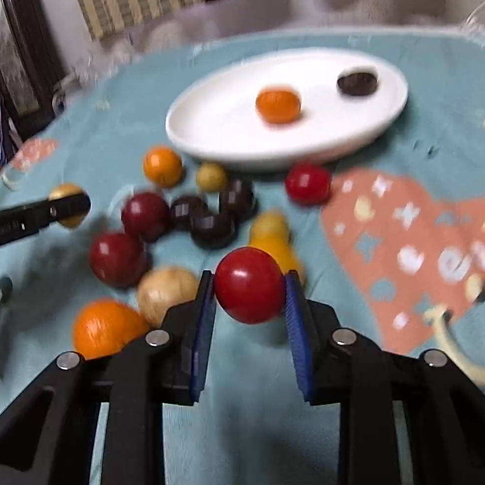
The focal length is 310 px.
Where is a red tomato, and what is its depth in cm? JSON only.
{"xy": [306, 184], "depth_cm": 20.8}
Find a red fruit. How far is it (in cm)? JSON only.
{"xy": [249, 280], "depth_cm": 10.8}
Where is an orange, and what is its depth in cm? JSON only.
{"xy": [276, 103], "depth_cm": 28.1}
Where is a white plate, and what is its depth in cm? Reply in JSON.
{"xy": [212, 121], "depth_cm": 34.3}
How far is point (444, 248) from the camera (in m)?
0.156
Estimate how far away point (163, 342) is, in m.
0.073
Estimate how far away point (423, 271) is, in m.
0.152
